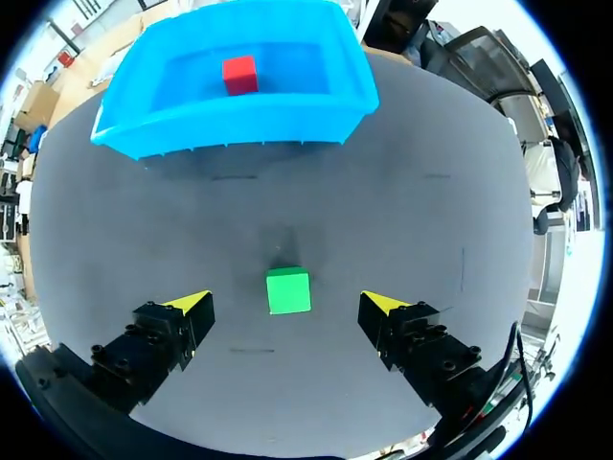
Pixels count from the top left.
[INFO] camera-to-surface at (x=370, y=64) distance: 18.2 cm.
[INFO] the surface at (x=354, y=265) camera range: 16.7 cm.
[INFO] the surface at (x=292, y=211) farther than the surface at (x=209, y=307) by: 6.5 cm.
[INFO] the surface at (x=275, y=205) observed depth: 16.5 cm.
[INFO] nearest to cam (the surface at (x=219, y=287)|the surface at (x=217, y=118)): The surface at (x=217, y=118).
